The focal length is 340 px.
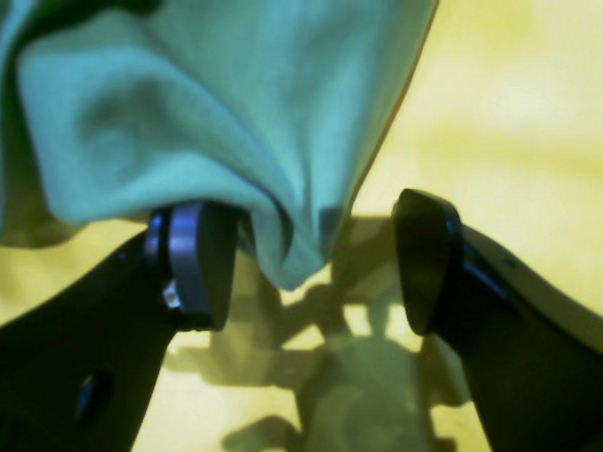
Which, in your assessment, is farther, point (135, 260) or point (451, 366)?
point (451, 366)

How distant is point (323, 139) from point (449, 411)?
0.452 ft

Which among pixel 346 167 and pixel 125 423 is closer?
pixel 125 423

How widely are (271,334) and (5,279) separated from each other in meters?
0.116

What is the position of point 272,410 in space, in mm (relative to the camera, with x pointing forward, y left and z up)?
(168, 14, -90)

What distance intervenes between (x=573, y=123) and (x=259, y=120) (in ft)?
0.423

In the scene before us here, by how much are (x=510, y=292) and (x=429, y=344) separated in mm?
98

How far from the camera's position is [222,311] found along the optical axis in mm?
96

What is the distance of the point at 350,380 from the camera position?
0.530 feet

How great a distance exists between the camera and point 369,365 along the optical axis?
15.9cm

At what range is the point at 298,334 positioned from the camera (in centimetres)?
16.0

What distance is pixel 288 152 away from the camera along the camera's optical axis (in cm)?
11.5

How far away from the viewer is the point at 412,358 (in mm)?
156

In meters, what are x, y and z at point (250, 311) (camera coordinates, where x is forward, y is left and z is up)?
(0.158, 0.022, -0.039)

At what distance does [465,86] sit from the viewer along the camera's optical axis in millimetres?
140

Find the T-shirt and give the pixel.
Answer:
(209, 113)

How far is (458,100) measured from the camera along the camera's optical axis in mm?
141

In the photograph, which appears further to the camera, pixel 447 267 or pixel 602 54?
pixel 602 54
